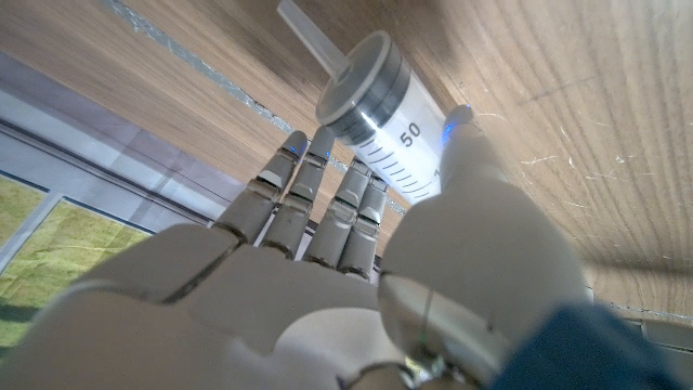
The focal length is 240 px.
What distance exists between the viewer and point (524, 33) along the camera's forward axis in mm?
114

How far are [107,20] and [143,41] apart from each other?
25mm

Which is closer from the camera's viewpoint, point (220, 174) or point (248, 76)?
point (248, 76)

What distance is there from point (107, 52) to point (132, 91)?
58mm

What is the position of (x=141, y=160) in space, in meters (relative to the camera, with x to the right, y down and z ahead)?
(-0.323, -0.061, 0.374)

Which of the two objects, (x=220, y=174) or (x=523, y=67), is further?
(x=220, y=174)

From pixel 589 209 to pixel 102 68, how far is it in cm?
49.5

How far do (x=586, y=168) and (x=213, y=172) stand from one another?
1.614ft

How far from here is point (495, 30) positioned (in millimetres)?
117

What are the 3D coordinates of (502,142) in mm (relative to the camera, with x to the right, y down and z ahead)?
(111, -41, 176)

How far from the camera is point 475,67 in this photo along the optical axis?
135mm

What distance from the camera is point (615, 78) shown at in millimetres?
119

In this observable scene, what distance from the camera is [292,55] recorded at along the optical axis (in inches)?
6.54

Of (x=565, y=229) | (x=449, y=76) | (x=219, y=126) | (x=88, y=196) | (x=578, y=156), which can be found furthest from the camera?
(x=88, y=196)

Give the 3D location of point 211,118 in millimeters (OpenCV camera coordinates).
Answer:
(-159, -90, 277)

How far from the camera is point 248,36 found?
164 millimetres

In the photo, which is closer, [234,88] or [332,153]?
[234,88]

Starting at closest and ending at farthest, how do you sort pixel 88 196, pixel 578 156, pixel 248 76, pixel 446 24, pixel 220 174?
pixel 446 24
pixel 578 156
pixel 248 76
pixel 88 196
pixel 220 174

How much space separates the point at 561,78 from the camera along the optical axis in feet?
0.413

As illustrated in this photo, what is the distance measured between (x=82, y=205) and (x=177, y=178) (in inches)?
4.41

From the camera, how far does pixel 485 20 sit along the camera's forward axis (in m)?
0.114

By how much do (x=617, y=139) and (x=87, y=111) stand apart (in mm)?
575

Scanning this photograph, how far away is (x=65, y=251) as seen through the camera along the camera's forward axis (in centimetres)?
31.3
